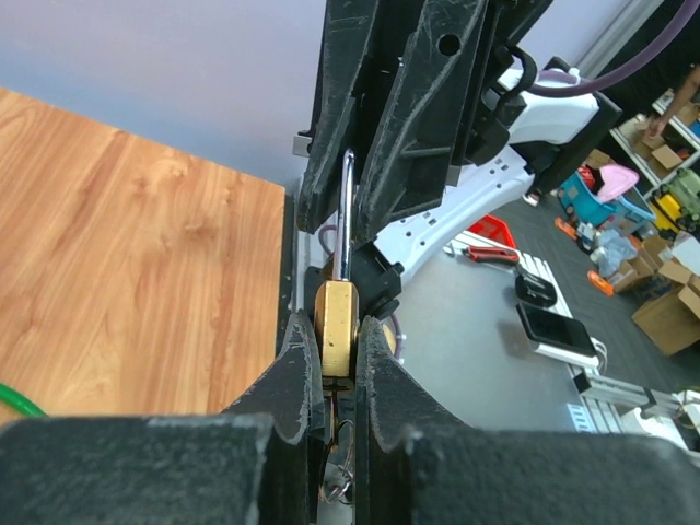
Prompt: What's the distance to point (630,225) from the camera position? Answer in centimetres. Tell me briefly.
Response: I'd say 363.0 cm.

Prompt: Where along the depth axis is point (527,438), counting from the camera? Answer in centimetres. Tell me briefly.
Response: Its depth is about 3.3 cm.

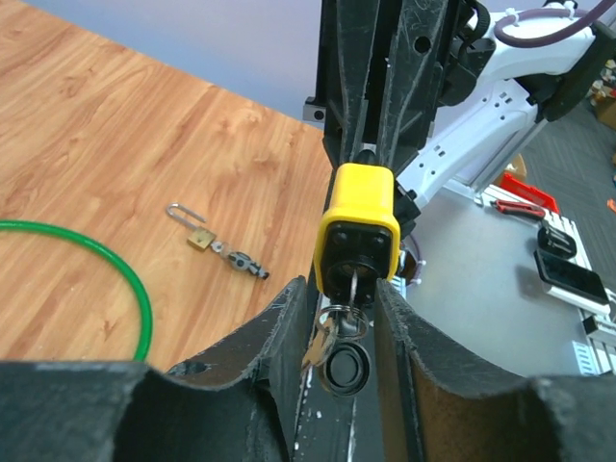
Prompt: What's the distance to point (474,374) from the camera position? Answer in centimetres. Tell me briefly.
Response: I'd say 6.6 cm.

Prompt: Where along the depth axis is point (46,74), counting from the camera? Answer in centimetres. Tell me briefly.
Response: Its depth is about 66.8 cm.

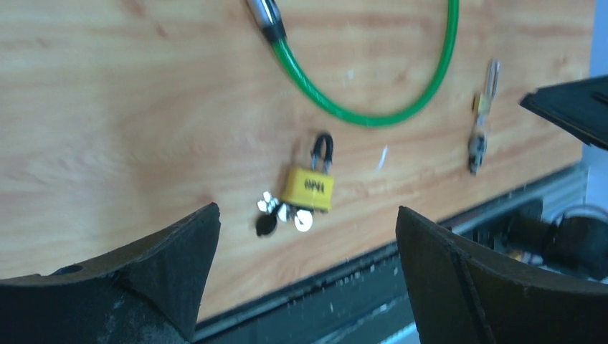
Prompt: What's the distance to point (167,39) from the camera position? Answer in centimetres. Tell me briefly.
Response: I'd say 24.4 cm.

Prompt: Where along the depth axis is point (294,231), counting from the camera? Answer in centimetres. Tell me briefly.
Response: Its depth is about 33.0 cm.

